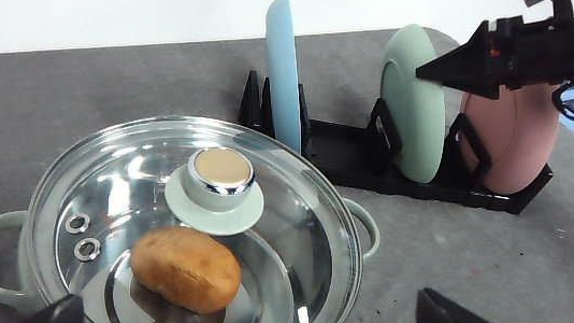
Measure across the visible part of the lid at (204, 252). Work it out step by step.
Actual size ≈ 23.5 cm
Edges: (31, 216), (358, 285)
Size in pixels = √((358 - 31)² + (285 - 216)²) = 334 px
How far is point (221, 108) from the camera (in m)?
0.713
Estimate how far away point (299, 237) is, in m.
0.444
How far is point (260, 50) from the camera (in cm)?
86.6
